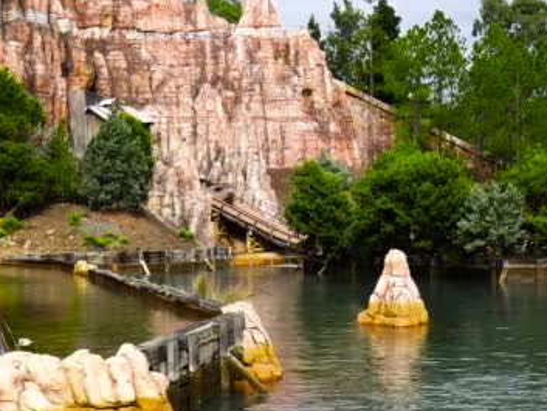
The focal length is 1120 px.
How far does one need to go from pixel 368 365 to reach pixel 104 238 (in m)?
44.1

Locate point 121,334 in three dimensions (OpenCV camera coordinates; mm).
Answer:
(-4186, 3549, 30678)

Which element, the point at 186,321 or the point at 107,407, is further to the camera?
the point at 186,321

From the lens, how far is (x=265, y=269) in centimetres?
7656

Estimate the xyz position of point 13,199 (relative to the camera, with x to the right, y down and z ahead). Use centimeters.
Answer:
(-1750, -42, 7445)

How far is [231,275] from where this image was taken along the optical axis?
228 ft

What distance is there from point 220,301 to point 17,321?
683 cm

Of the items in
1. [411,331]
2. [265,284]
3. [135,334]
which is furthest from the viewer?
[265,284]

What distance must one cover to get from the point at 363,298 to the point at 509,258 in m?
15.4

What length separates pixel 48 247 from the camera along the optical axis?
71903 millimetres

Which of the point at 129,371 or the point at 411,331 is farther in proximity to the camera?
the point at 411,331

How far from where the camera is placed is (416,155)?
74.2 m

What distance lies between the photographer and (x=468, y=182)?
236 feet

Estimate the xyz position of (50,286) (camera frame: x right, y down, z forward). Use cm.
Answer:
(-974, 352, 4844)

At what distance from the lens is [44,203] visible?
3070 inches

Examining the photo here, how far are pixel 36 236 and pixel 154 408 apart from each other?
180 feet

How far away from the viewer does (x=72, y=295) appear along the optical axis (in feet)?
143

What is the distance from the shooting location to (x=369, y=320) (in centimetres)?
4067

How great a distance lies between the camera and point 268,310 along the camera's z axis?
46.9 meters

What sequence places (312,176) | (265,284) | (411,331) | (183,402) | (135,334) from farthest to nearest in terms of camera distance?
(312,176) > (265,284) > (411,331) > (135,334) > (183,402)

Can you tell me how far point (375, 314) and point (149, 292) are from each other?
26.8 ft

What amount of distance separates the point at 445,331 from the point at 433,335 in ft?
4.77

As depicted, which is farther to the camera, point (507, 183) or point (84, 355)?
point (507, 183)
